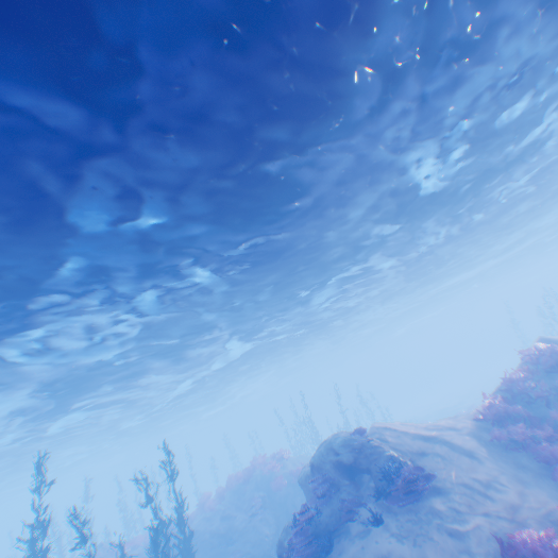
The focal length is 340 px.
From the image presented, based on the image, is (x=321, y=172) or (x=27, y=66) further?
(x=321, y=172)

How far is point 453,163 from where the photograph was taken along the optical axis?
14.1m

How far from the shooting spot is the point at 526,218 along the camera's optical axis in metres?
26.8

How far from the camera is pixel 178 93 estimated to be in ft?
23.7

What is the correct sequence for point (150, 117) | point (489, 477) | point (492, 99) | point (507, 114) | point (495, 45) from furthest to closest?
point (507, 114) > point (492, 99) > point (489, 477) > point (495, 45) > point (150, 117)

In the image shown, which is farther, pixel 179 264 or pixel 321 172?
pixel 179 264

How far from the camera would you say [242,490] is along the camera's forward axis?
23366mm

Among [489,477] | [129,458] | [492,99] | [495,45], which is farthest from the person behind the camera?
[129,458]

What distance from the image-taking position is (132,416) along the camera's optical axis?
118 ft

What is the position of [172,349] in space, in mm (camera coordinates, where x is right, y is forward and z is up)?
(-6573, 21644, -4422)

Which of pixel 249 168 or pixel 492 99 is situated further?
pixel 492 99

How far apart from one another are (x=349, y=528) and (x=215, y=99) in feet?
41.9

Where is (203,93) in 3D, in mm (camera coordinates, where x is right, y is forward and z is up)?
(-1564, 7430, 3915)

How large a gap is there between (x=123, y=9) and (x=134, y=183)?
389 cm

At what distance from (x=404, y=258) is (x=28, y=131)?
71.0 ft

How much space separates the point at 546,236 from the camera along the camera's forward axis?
123 ft

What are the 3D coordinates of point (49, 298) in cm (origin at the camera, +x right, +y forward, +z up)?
(-765, 1194, -66)

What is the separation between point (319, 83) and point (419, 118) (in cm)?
431

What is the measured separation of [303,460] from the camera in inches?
1045

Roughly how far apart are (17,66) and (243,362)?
100ft

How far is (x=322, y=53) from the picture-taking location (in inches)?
299

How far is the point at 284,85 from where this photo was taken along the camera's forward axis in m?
7.95

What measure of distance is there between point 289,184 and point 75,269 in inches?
286
